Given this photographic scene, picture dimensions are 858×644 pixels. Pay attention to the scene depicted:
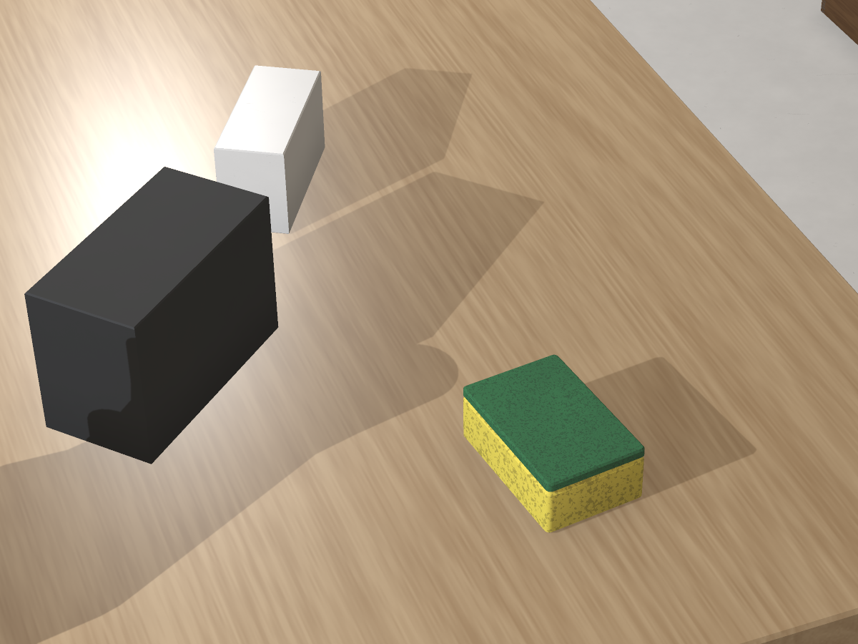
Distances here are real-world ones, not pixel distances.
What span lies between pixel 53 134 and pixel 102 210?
0.312 feet

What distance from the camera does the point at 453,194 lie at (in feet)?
4.25

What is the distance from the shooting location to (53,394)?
1.11m

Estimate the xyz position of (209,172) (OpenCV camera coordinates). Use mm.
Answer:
(-137, -94, 1320)

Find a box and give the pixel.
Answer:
[154,313]

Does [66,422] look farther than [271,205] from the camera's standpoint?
No

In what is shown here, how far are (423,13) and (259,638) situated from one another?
60.1cm

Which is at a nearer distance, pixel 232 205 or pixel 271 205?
pixel 232 205

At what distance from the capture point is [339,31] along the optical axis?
145.6 centimetres

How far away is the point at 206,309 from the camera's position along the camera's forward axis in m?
1.11

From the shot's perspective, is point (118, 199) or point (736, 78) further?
point (736, 78)

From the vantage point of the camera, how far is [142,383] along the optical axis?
3.512 feet

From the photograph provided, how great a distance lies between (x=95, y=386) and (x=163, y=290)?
0.06 meters

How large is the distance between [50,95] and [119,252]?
0.33 m

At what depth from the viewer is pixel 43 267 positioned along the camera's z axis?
124.3 centimetres

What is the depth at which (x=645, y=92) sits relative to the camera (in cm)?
138.7

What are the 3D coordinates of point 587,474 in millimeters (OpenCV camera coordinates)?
(78, 75, 1045)

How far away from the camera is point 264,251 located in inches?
45.36
